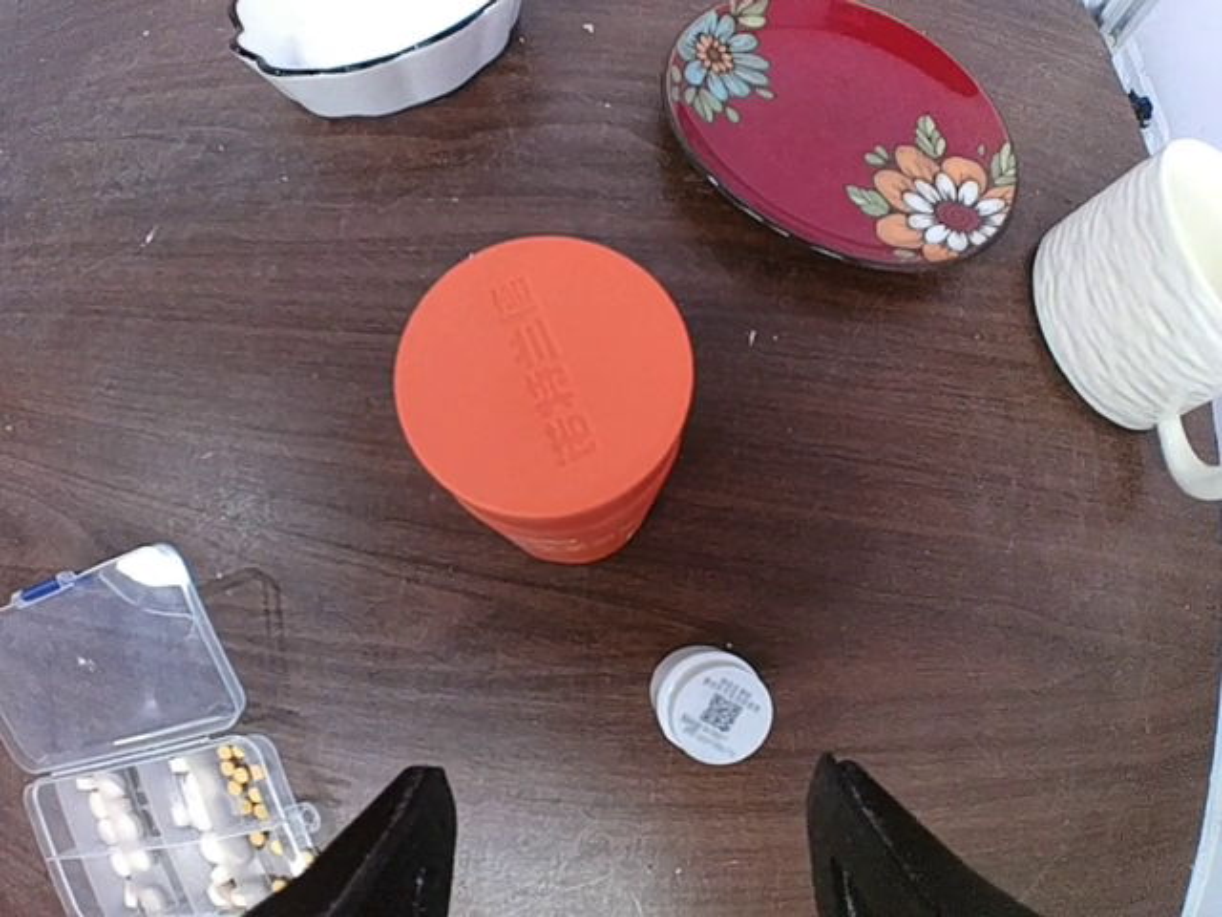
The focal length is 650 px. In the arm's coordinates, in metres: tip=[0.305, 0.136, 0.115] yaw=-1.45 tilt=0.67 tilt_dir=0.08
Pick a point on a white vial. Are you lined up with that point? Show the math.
White vial: pixel (711, 703)
Where the gripper would land if it went straight down: (621, 712)
Gap right in the image ≈ 0.021 m
Gap up in the image ≈ 0.009 m
Image right, in the arm's axes = (cos(yaw), sin(yaw)) = (cos(-1.45), sin(-1.45)) = (0.121, -0.993)
Image up, in the arm's axes = (-sin(yaw), cos(yaw)) = (0.993, 0.121)
Move = gap right · image right + gap up · image up = 0.021 · (0.121, -0.993) + 0.009 · (0.993, 0.121) = (0.011, -0.020) m
Target = tip + move = (0.305, 0.136) + (0.011, -0.020) = (0.316, 0.116) m
Distance to move = √(0.011² + (-0.020)²) = 0.023 m
Lined up (within 0.02 m)? 0.023 ≥ 0.02, so no
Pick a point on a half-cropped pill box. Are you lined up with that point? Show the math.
Half-cropped pill box: pixel (105, 650)
Where the gripper would land if it went straight down: (621, 712)
Gap right in the image ≈ -0.179 m
Gap up in the image ≈ 0.010 m
Image right, in the arm's axes = (cos(yaw), sin(yaw)) = (cos(-1.45), sin(-1.45)) = (0.121, -0.993)
Image up, in the arm's axes = (-sin(yaw), cos(yaw)) = (0.993, 0.121)
Move = gap right · image right + gap up · image up = -0.179 · (0.121, -0.993) + 0.010 · (0.993, 0.121) = (-0.012, 0.179) m
Target = tip + move = (0.305, 0.136) + (-0.012, 0.179) = (0.293, 0.315) m
Distance to move = √((-0.012)² + 0.179²) = 0.179 m
Lined up (within 0.02 m)? 0.179 ≥ 0.02, so no
